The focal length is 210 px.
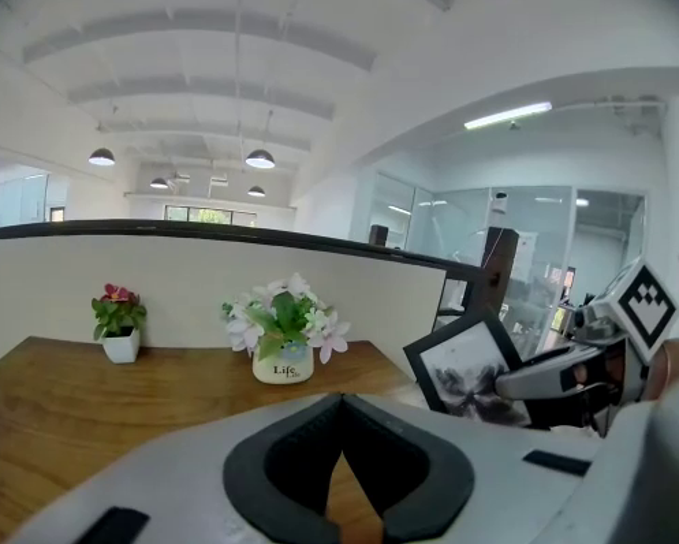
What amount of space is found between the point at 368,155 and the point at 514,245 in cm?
211.7

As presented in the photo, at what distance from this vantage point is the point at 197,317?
393 mm

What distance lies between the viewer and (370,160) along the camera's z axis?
2.651 m

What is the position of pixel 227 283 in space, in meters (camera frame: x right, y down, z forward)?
(-0.242, 0.021, 0.412)

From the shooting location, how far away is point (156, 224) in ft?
1.155

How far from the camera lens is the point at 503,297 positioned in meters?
1.038

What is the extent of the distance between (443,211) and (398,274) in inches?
142.36

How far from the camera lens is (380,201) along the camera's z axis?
3.546 metres

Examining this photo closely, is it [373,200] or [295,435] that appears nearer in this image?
[295,435]

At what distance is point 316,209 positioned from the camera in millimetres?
4330

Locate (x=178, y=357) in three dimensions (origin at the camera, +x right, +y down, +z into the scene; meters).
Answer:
(-0.347, 0.175, 0.349)

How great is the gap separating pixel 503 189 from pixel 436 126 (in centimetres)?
183.4

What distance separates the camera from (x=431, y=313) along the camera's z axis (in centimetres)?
69.6

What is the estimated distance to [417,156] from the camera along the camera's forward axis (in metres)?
3.474

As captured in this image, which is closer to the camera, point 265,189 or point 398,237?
point 398,237

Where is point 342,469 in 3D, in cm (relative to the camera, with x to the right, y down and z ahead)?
(0.4, 25.5, 19.6)

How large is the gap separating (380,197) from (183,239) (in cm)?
356.1

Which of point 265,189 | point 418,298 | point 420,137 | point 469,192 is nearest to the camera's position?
point 418,298

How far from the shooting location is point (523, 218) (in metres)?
2.265

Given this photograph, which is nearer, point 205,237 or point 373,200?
point 205,237

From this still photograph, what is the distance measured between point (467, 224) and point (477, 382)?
3631 millimetres

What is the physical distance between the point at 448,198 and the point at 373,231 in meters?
2.206

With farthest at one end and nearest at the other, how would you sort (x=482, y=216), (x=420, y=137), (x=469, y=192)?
(x=469, y=192)
(x=482, y=216)
(x=420, y=137)
